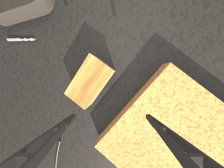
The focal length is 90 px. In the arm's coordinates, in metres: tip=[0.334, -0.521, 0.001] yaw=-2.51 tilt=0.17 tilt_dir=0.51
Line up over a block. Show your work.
Block: at (88, 81)
Where the gripper would land: (118, 96)
Gap right in the picture ≈ -0.050 m
Gap up in the picture ≈ 0.034 m
Picture right, in the arm's axes = (cos(yaw), sin(yaw)) = (cos(-2.51), sin(-2.51)) = (-0.807, -0.590)
Picture up, in the arm's axes = (-sin(yaw), cos(yaw)) = (0.590, -0.807)
Move = gap right × picture right + gap up × picture up = -0.050 × (-0.807, -0.590) + 0.034 × (0.590, -0.807) = (0.060, 0.002) m
New position = tip + move = (0.334, -0.521) + (0.060, 0.002) = (0.394, -0.519) m
Length of the move = √(0.060² + 0.002²) = 0.060 m
Lined up before moving (within 0.02 m)? 0.060 ≥ 0.02, so no
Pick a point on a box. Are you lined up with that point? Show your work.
Box: at (173, 110)
Where the gripper would land: (118, 96)
Gap right in the picture ≈ 0.094 m
Gap up in the picture ≈ -0.012 m
Picture right, in the arm's axes = (cos(yaw), sin(yaw)) = (cos(-2.51), sin(-2.51)) = (-0.807, -0.590)
Picture up, in the arm's axes = (-sin(yaw), cos(yaw)) = (0.590, -0.807)
Move = gap right × picture right + gap up × picture up = 0.094 × (-0.807, -0.590) + (-0.012) × (0.590, -0.807) = (-0.083, -0.046) m
New position = tip + move = (0.334, -0.521) + (-0.083, -0.046) = (0.251, -0.567) m
Length of the move = √((-0.083)² + (-0.046)²) = 0.095 m
Lined up (within 0.02 m)? 0.095 ≥ 0.02, so no
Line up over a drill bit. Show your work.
Drill bit: at (20, 39)
Where the gripper would land: (118, 96)
Gap right in the picture ≈ -0.239 m
Gap up in the picture ≈ 0.126 m
Picture right, in the arm's axes = (cos(yaw), sin(yaw)) = (cos(-2.51), sin(-2.51)) = (-0.807, -0.590)
Picture up, in the arm's axes = (-sin(yaw), cos(yaw)) = (0.590, -0.807)
Move = gap right × picture right + gap up × picture up = -0.239 × (-0.807, -0.590) + 0.126 × (0.590, -0.807) = (0.267, 0.039) m
New position = tip + move = (0.334, -0.521) + (0.267, 0.039) = (0.601, -0.482) m
Length of the move = √(0.267² + 0.039²) = 0.270 m
Lined up before moving (within 0.02 m)? 0.270 ≥ 0.02, so no
